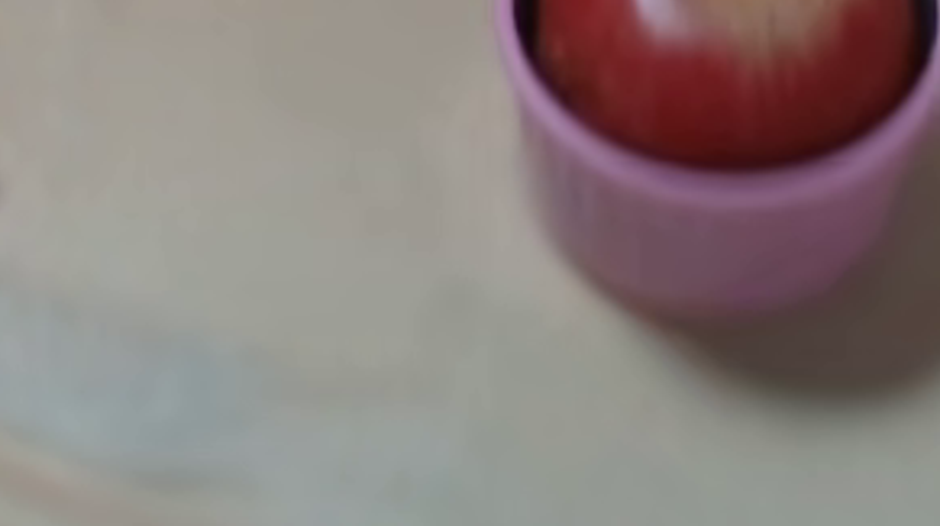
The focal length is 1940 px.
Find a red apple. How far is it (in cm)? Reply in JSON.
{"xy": [721, 8], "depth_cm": 35.1}
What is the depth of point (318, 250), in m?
0.399
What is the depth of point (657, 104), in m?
0.355
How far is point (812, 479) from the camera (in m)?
0.384
